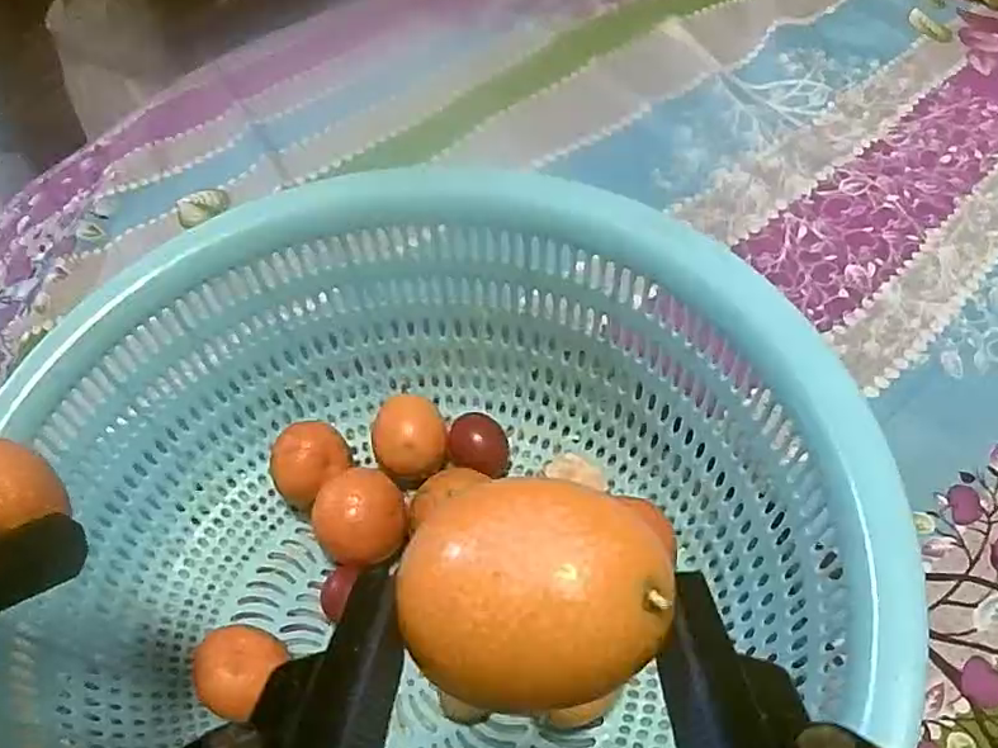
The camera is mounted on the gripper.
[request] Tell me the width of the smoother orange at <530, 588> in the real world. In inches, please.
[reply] about 1.6 inches
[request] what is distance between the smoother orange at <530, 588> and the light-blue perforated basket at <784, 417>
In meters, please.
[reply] about 0.164 meters
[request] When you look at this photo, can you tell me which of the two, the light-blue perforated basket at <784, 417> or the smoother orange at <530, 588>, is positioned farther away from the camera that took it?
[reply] the light-blue perforated basket
